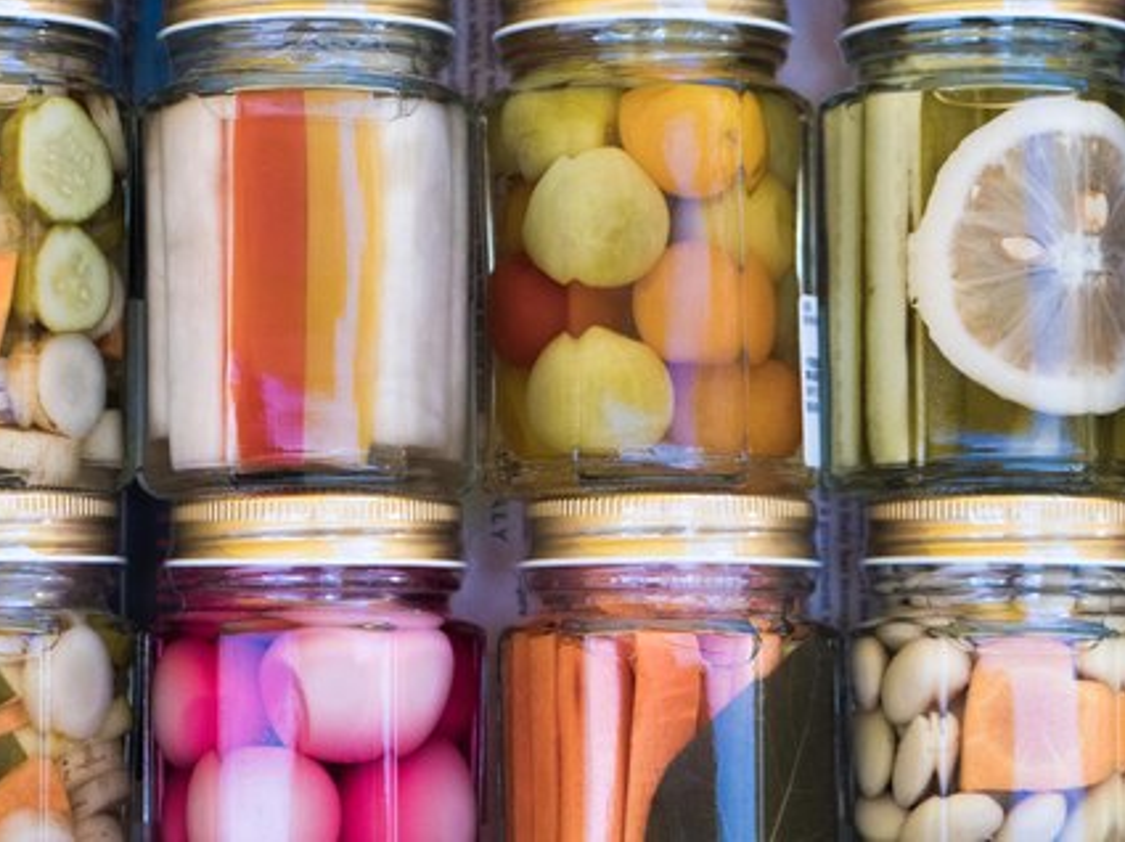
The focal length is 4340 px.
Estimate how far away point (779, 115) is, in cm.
104.2
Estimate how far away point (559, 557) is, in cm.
102.5
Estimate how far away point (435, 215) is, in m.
1.035
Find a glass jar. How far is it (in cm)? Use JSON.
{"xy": [308, 229], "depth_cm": 101.5}
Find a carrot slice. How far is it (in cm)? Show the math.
Location: (268, 274)
Edge pixels: (268, 93), (268, 456)
Apparent span = 456 - 93 = 363 px
Physical span ≈ 8.5 cm
Depth = focal length × physical span / apparent span = 4340 × 8.5 / 363 = 101.6 cm
